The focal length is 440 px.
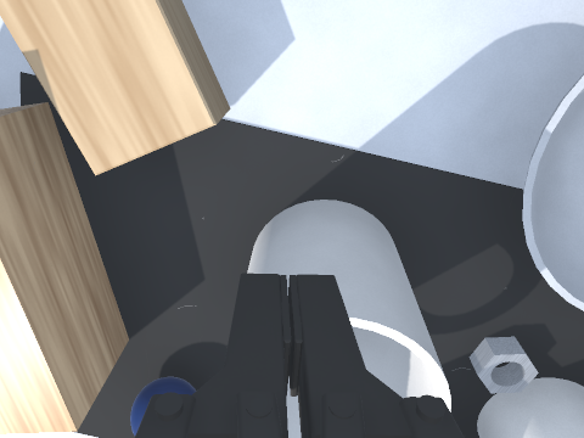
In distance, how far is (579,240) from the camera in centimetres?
20.4

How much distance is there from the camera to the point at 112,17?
5.87 inches

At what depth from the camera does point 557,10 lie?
0.579ft

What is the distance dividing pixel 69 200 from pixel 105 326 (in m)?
0.069

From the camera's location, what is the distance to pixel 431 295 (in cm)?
23.0

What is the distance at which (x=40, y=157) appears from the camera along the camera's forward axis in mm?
186

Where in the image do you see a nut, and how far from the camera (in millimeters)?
(507, 372), 242 millimeters

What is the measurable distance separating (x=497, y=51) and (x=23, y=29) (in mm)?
181

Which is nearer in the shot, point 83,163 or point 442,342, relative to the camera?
point 83,163

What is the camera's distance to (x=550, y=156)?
186 millimetres

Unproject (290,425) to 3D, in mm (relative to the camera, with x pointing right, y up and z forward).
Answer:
(-1, -82, 174)

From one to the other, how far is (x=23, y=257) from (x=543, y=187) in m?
0.215

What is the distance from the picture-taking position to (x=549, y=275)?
18.5 cm

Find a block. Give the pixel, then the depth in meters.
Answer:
[118,72], 0.156 meters

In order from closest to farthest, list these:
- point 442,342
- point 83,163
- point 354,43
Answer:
1. point 354,43
2. point 83,163
3. point 442,342

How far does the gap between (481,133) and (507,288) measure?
0.083 meters

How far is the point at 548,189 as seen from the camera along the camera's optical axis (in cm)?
19.3

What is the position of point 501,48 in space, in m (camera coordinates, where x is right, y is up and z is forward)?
(0.084, 0.069, 0.183)

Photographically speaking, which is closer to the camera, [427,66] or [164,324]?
[427,66]
